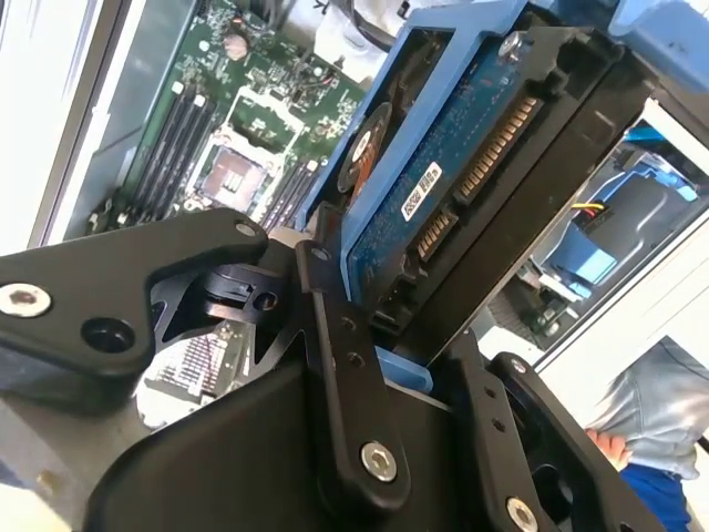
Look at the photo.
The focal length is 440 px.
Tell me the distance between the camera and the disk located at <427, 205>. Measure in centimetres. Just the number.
10.1
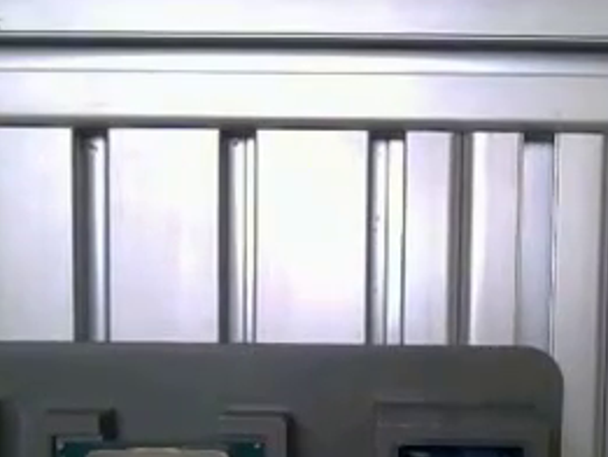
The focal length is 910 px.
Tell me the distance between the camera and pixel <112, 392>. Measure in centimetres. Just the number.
23.8
